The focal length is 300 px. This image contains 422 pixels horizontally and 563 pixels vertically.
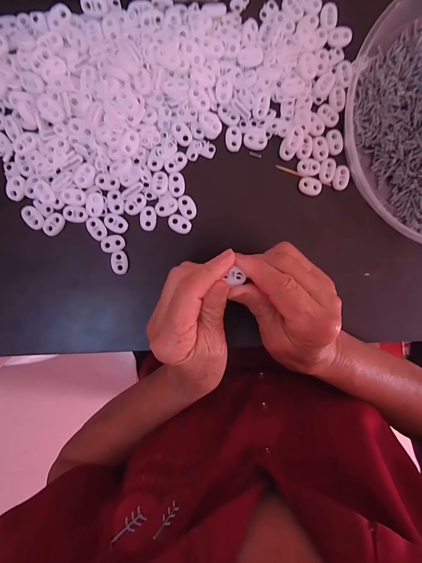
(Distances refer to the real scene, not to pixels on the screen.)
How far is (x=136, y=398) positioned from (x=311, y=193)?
268mm

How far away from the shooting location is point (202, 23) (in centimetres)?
26.0

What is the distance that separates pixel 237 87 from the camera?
27.6 centimetres

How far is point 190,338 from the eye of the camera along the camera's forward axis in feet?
0.708

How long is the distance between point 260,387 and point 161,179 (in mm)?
223

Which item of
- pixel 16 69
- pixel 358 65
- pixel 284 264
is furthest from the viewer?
pixel 358 65

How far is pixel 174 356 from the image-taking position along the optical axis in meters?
0.217

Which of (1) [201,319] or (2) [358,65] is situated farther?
(2) [358,65]

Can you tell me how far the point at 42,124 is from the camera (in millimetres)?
266

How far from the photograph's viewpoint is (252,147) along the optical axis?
0.949ft

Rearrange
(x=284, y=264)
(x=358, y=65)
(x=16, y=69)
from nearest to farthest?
(x=284, y=264) → (x=16, y=69) → (x=358, y=65)

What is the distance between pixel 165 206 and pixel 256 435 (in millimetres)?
220

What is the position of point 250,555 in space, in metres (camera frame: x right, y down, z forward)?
(0.023, 0.161, 0.178)

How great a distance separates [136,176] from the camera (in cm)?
28.2

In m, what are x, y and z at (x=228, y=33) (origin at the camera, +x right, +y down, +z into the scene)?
(0.016, -0.222, 0.271)

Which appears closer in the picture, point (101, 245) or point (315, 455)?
point (315, 455)

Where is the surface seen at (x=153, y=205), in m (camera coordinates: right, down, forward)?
(-0.055, -0.072, 0.289)

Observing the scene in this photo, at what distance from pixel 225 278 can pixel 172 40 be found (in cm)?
21.0

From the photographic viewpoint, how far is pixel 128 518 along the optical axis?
0.215 meters

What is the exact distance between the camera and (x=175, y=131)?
11.04 inches

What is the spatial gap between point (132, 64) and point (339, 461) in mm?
365

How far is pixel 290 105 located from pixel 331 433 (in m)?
0.297

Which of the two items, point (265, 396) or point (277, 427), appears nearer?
point (277, 427)
